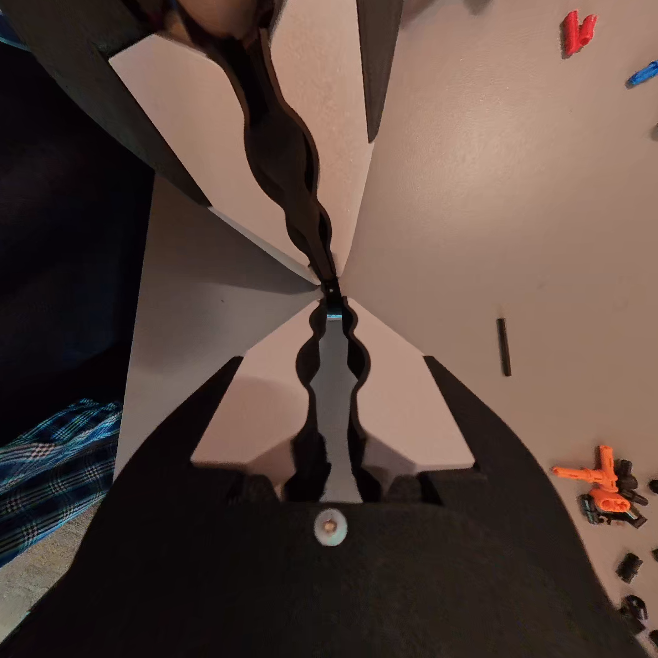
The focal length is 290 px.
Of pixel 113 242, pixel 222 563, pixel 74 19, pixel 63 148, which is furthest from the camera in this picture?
pixel 113 242

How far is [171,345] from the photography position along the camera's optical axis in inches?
6.54

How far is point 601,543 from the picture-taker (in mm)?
164

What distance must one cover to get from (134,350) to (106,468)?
0.12m

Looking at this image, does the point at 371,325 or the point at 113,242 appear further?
the point at 113,242

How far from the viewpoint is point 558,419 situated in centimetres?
15.7

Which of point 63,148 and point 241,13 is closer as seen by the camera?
point 241,13

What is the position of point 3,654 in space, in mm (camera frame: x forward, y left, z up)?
(335, 371, -372)

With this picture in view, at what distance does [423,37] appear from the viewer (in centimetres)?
13.6

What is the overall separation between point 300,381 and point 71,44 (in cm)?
9.9

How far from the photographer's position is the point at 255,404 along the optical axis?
7.7 centimetres

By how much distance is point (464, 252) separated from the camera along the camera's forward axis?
0.15 meters

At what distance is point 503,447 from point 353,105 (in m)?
0.10

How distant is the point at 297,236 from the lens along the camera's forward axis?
0.415 ft

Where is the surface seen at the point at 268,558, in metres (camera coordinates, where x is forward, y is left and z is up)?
(0.046, 0.010, -0.036)

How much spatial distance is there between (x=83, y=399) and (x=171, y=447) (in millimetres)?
161

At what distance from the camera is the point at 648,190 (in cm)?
13.8

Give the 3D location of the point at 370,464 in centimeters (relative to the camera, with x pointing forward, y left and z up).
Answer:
(7.3, -1.1, -3.5)

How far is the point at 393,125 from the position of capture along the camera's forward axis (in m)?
0.14

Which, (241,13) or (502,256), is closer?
(241,13)

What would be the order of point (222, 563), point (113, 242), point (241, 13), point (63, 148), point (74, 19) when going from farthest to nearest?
point (113, 242) → point (63, 148) → point (241, 13) → point (74, 19) → point (222, 563)

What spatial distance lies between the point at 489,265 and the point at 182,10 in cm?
15.3

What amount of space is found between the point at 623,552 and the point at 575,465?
62mm
